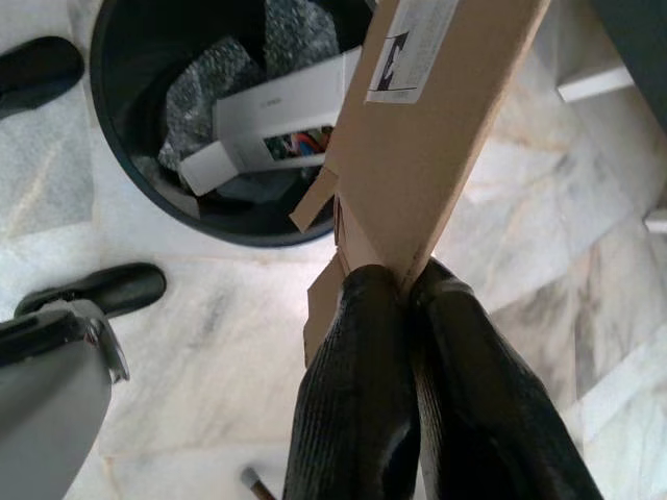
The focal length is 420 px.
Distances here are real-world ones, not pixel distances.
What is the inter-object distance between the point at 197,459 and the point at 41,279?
358 millimetres

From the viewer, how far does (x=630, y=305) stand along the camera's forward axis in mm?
980

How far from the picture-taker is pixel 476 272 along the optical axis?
2.747 feet

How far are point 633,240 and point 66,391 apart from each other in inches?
43.92

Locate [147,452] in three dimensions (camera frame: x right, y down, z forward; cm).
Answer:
(-27.9, 31.0, 64.0)

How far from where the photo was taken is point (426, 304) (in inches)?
2.85

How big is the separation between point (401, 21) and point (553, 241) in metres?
0.87

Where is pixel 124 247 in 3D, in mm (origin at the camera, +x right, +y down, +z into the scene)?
(-295, -2, 600)

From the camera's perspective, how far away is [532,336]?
897mm

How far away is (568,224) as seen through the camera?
2.951ft

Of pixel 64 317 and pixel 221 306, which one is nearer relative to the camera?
pixel 64 317

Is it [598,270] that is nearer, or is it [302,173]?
[302,173]

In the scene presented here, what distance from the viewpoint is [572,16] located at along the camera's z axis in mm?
857

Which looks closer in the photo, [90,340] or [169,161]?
[90,340]

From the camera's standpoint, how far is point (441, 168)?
0.08 meters

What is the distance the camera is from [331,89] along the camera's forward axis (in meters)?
0.41

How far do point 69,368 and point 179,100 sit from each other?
16.13 inches
